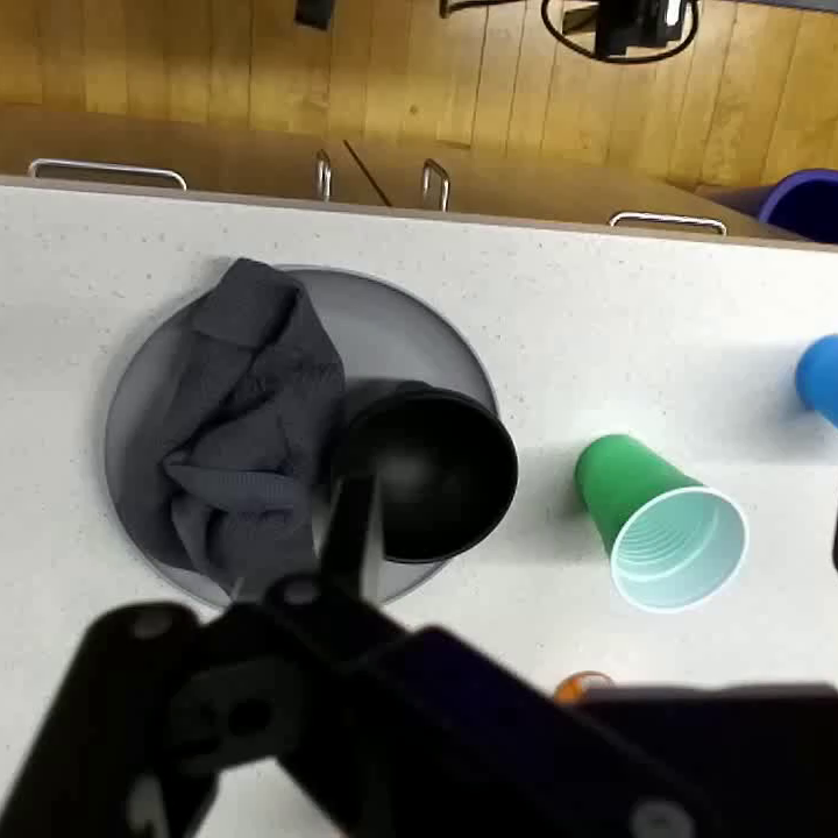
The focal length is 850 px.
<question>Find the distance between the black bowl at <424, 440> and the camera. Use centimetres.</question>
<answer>56.7 cm.</answer>
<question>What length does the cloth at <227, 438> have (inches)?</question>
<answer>8.2 in.</answer>
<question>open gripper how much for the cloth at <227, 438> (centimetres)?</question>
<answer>11.7 cm.</answer>
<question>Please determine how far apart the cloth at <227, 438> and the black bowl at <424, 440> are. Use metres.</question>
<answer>0.128 m.</answer>
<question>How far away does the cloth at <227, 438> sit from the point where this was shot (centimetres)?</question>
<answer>52.0 cm.</answer>
